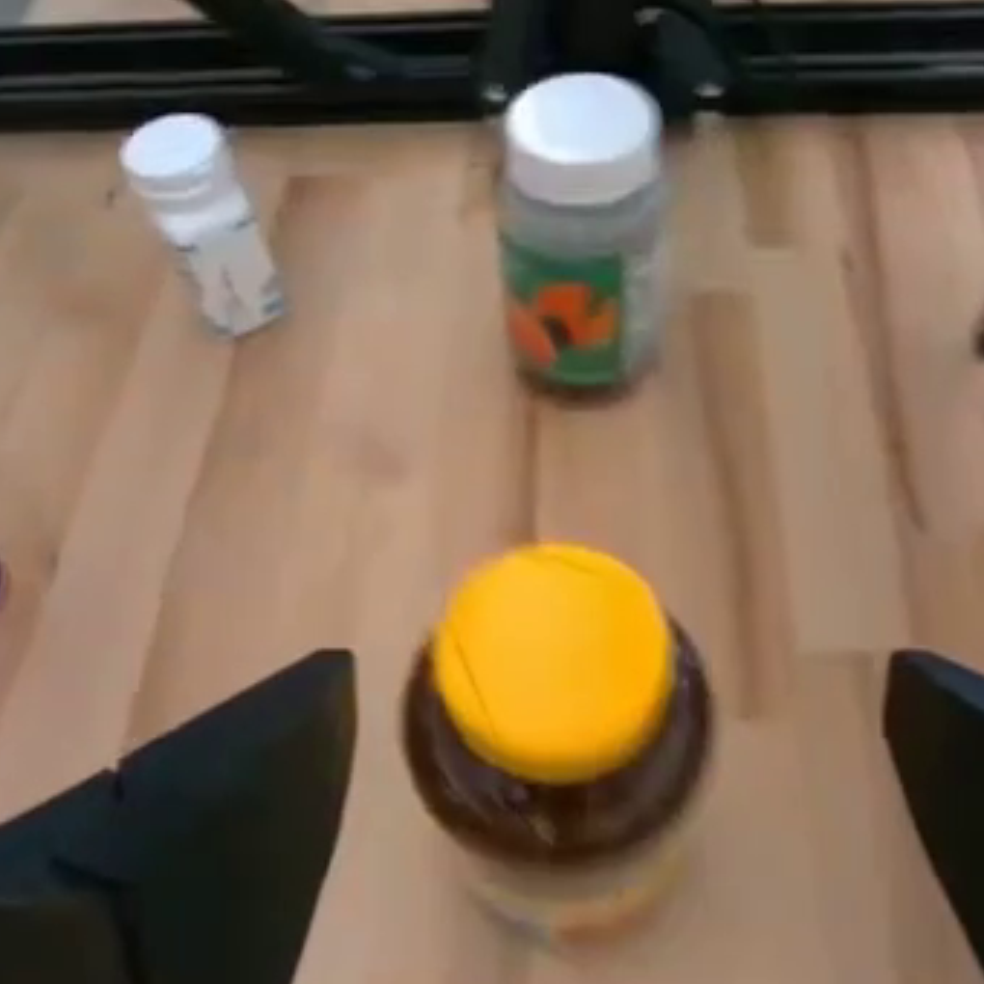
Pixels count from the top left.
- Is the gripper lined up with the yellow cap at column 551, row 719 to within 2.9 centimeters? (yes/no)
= no
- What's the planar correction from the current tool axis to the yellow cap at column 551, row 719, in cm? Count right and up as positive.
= [-0.9, -4.8]
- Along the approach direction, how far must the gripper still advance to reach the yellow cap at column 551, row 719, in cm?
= 6.9
